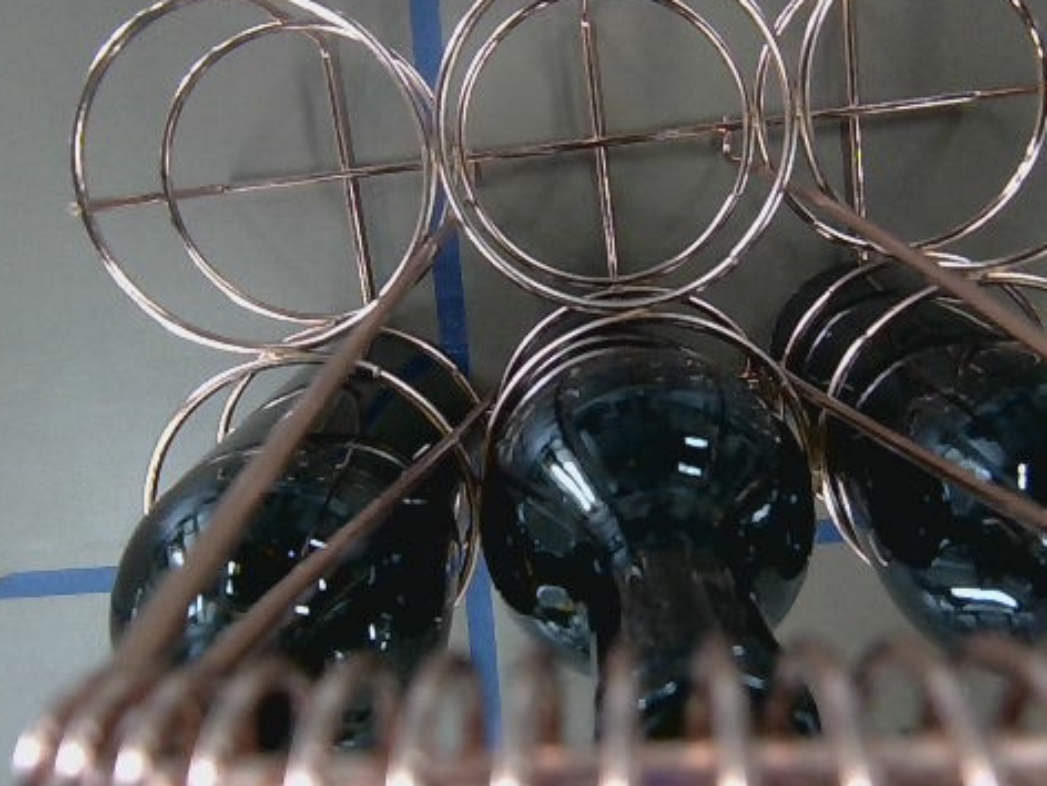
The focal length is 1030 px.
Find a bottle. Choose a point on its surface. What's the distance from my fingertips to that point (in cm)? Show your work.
Where the fingertips would meet: pixel (654, 776), depth ≈ 16.0 cm
Bottle: pixel (588, 487), depth ≈ 19.9 cm
Forward = object depth − fingertip depth = 19.9 − 16.0 = 3.9 cm
Right of the fingertips ≈ -1.0 cm
Down from the fingertips ≈ -4.1 cm
Total distance = √(forward² + right² + down²) = √(3.9² + (-1.0)² + (-4.1)²) = 5.7 cm
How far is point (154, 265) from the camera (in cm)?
36.0
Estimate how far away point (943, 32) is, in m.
0.35
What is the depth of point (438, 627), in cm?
22.4
